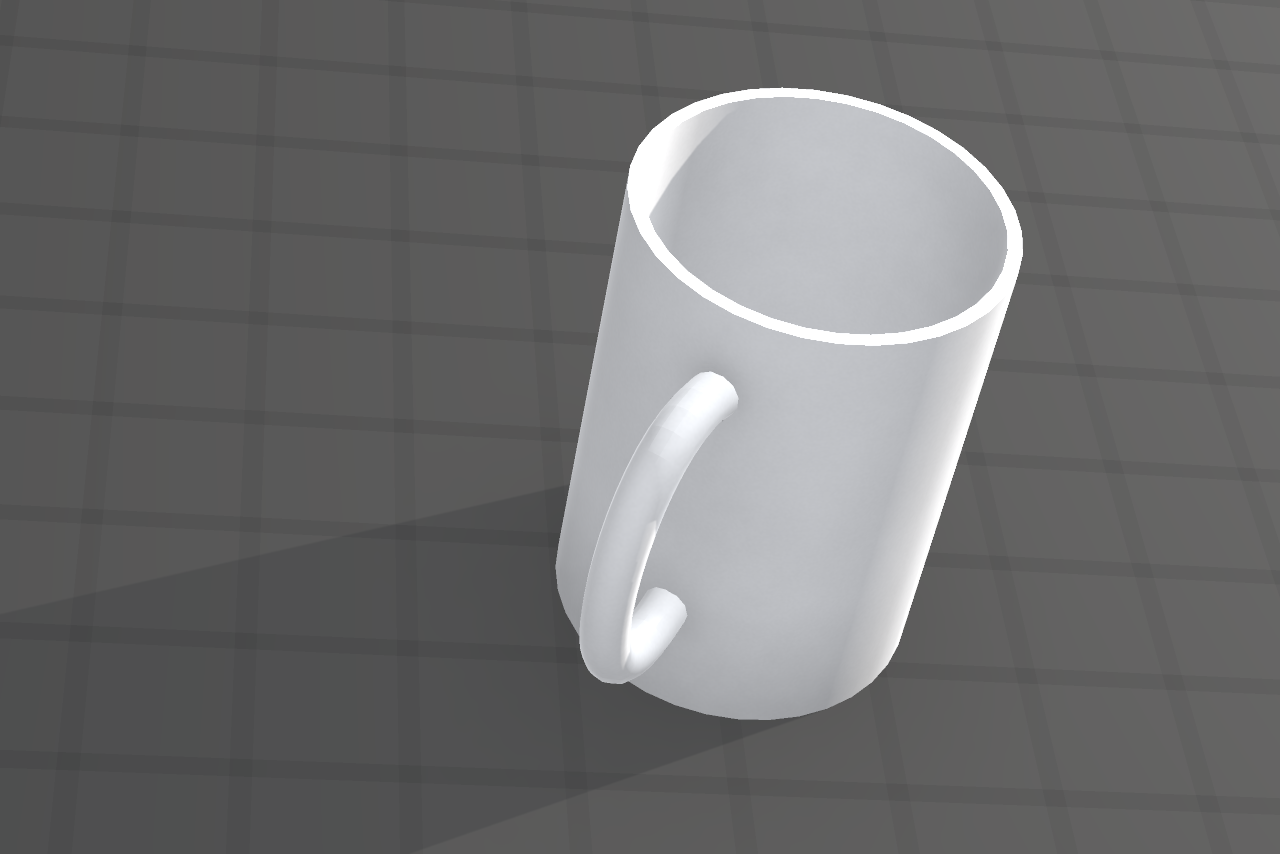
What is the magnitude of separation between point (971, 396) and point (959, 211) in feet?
0.14

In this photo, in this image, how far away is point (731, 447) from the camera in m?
0.52

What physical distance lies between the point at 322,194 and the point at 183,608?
0.14m

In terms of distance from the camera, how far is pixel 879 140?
56.0 centimetres

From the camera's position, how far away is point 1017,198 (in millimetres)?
720

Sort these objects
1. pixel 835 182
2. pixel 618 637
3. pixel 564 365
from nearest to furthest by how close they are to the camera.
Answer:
pixel 618 637
pixel 835 182
pixel 564 365

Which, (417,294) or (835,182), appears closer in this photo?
(835,182)

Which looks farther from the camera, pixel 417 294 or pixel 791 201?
pixel 417 294

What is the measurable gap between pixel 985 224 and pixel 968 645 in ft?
0.34

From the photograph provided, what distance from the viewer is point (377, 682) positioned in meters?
0.57

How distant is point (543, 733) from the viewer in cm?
56.3

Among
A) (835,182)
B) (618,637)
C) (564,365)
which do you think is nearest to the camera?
(618,637)

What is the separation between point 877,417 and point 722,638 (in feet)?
0.22

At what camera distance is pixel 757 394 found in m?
0.51

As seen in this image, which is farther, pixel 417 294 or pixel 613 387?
pixel 417 294

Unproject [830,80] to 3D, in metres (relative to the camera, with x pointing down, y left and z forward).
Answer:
(-0.095, -0.052, 0.746)

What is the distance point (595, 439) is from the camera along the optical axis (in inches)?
21.88

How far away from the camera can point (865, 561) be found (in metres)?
0.55

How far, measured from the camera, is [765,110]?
556 millimetres

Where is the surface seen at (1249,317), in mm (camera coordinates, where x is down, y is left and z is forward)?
(-28, -156, 699)

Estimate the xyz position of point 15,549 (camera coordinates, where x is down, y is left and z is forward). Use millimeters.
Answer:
(26, 132, 578)

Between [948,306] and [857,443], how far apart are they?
0.189 ft

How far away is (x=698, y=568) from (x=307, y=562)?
93 millimetres
